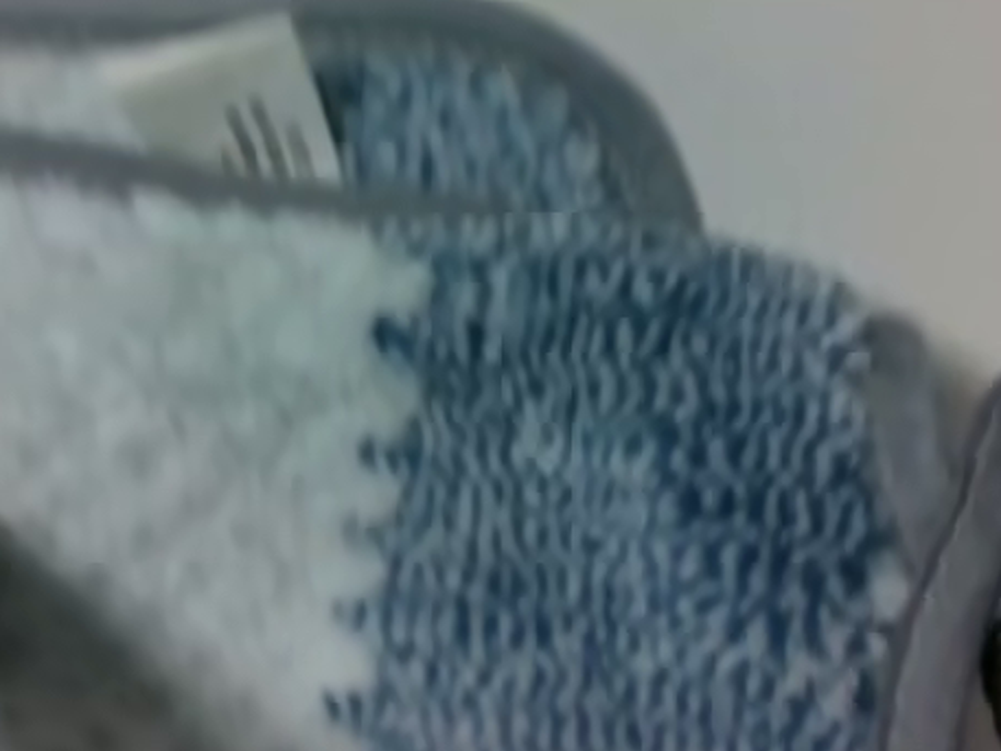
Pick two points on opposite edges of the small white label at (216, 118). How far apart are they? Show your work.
Physical span ~ 2.0 cm
Edges: (140, 138), (319, 92)
Span in pixels = sqrt((319 - 140)**2 + (138 - 92)**2) = 185 px
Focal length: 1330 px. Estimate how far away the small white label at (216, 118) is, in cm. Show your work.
Depth = focal length * physical span / span in pixels = 1330 * 2.0 / 185 = 14.4 cm
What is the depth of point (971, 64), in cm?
15.3
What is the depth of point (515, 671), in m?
0.120
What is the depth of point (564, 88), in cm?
14.8
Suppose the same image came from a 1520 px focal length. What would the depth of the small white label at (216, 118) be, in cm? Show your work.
Depth = focal length * physical span / span in pixels = 1520 * 2.0 / 185 = 16.4 cm
